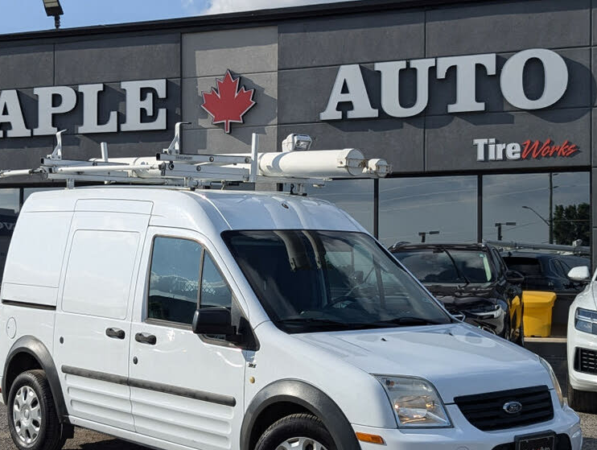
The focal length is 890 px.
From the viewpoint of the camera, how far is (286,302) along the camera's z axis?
5.32 metres

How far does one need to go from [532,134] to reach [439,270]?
495 cm

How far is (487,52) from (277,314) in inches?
462

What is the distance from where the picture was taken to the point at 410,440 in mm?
4397

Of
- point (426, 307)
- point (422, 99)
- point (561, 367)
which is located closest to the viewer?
point (426, 307)

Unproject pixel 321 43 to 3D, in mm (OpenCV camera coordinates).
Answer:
(429, -3397, 16912)

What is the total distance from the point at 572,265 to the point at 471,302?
18.1 ft

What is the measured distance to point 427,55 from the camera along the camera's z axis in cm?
1621

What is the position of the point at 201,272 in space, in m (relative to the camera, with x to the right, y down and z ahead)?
(-0.60, 0.30, 5.55)

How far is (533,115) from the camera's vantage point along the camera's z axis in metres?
15.5

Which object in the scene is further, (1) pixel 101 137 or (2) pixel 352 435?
(1) pixel 101 137

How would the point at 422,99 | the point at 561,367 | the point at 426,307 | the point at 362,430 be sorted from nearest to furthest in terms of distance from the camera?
the point at 362,430
the point at 426,307
the point at 561,367
the point at 422,99

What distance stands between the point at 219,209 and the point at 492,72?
36.0ft

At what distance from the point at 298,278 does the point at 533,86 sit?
1114 cm

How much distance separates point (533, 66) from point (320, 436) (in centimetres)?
1219

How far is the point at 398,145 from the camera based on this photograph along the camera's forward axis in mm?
16366

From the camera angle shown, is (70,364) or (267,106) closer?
(70,364)

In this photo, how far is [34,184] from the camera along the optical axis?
19193mm

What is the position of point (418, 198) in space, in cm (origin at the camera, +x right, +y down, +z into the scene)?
(222, -49, 1654)

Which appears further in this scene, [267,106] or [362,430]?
[267,106]

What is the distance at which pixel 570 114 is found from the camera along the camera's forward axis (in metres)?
15.3

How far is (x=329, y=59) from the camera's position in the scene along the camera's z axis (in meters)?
16.8

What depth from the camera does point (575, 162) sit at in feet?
50.1
